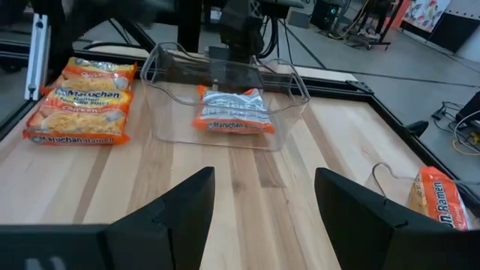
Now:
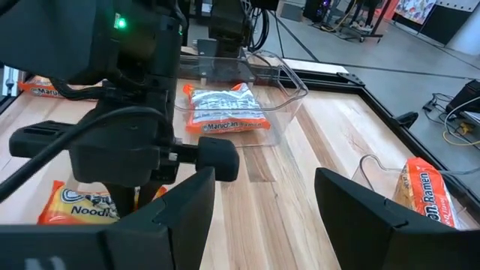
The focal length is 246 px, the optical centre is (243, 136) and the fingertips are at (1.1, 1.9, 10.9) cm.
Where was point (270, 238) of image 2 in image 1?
[282, 245]
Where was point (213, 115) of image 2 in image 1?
[220, 113]
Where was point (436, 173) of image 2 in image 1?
[449, 182]
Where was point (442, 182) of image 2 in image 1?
[456, 191]
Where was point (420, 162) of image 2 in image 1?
[433, 171]
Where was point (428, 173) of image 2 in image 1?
[442, 182]
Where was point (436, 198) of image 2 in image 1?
[450, 207]
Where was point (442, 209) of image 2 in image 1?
[456, 218]
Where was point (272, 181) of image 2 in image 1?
[283, 187]
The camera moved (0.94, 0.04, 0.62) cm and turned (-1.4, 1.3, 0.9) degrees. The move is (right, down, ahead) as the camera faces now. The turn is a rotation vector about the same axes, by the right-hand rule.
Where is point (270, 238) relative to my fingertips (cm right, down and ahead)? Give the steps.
Same point in image 1: (282, 245)
Lens distortion: small
Corrected for the turn = (282, 245) rotated by (1.4, -1.3, -0.9) degrees = (278, 237)
Shift in x = 278 − 270 = 8 px, too small to triangulate
Depth by eye ≈ 30.2 cm
Right of the camera = (x − centre x) × depth / focal length = (270 − 243) × 30.2 / 246 = 3.3 cm
Down from the camera = (y − centre y) × depth / focal length = (238 − 136) × 30.2 / 246 = 12.5 cm
From the fingertips = (right, down, depth) − fingertips = (3.3, 12.5, 30.2) − (1.1, 1.9, 10.9) = (2.2, 10.6, 19.3) cm
Would the fingertips close on that exact spot? no
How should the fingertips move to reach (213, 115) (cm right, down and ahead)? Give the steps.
Same point in image 1: (220, 113)
Lens distortion: small
Corrected for the turn = (220, 113) rotated by (1.4, -1.3, -0.9) degrees = (214, 107)
Shift in y = 107 − 115 = -8 px, too small to triangulate
Depth by eye ≈ 35.2 cm
Right of the camera = (x − centre x) × depth / focal length = (213 − 243) × 35.2 / 246 = -4.3 cm
Down from the camera = (y − centre y) × depth / focal length = (115 − 136) × 35.2 / 246 = -3.0 cm
From the fingertips = (right, down, depth) − fingertips = (-4.3, -3.0, 35.2) − (1.1, 1.9, 10.9) = (-5.4, -4.9, 24.3) cm
Would the fingertips close on that exact spot? no
